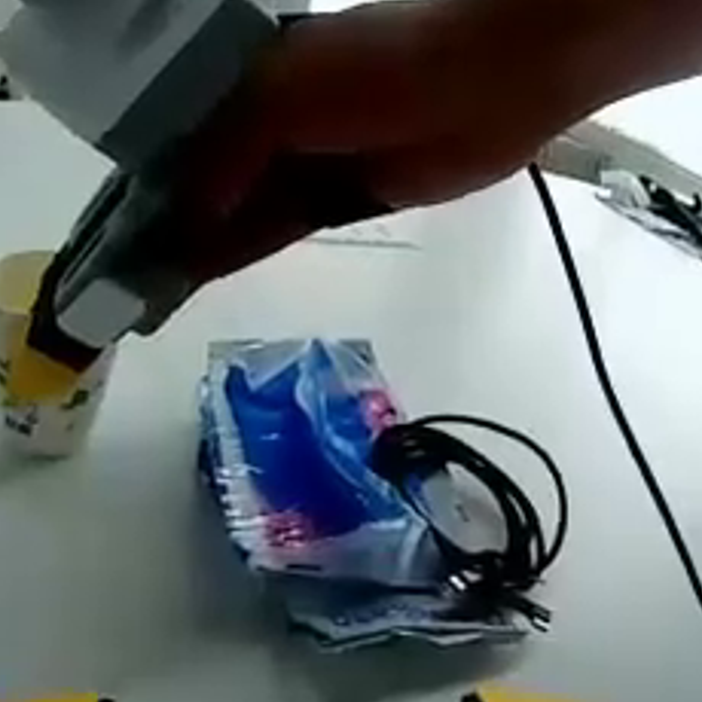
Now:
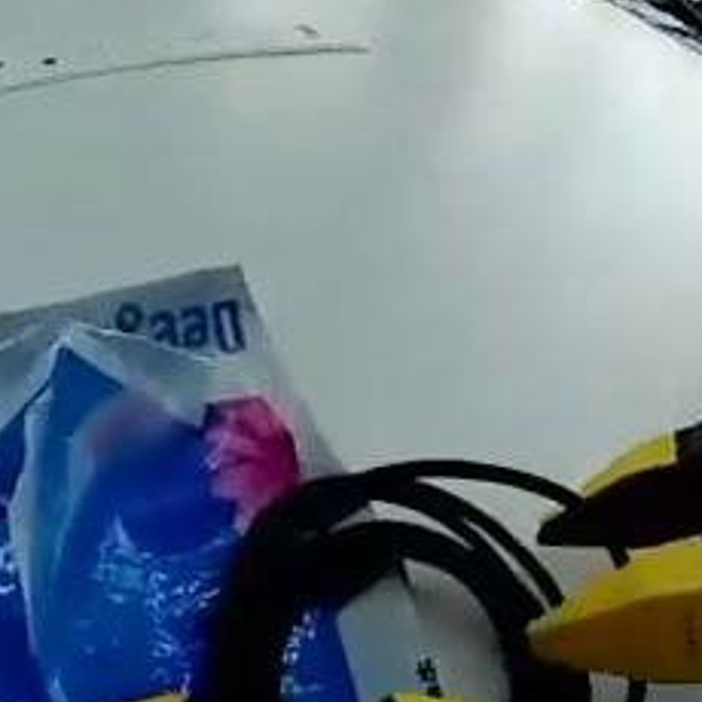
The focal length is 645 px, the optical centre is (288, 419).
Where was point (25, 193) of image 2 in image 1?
[231, 301]
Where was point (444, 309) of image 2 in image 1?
[466, 390]
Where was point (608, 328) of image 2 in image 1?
[563, 411]
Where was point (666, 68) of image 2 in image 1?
[658, 267]
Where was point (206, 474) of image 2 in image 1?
[360, 416]
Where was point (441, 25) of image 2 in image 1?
[472, 234]
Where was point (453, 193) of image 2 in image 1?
[473, 337]
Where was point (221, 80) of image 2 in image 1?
[332, 258]
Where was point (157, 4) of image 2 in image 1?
hidden
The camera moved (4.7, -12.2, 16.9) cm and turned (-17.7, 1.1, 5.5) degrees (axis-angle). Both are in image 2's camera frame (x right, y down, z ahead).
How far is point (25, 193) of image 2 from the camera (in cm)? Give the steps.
Same point in image 1: (231, 301)
Lens distortion: too large to triangulate
Depth: about 24.7 cm
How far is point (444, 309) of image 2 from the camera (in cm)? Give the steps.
Same point in image 1: (466, 390)
Lens distortion: small
Without the rotation = (466, 390) rotated by (17.7, -1.1, -5.5) degrees = (451, 164)
Parallax in y = 164 - 309 = -145 px
Pixels from centre = 164 - 419 = -255 px
Depth = (focal length * move down - pixels from centre * move ahead) / parallax = (645 * (-12.2) - (-255) * 16.9) / (-145) = (-7869 - (-4309.5)) / (-145) = -3559.5 / (-145) = 24.5 cm
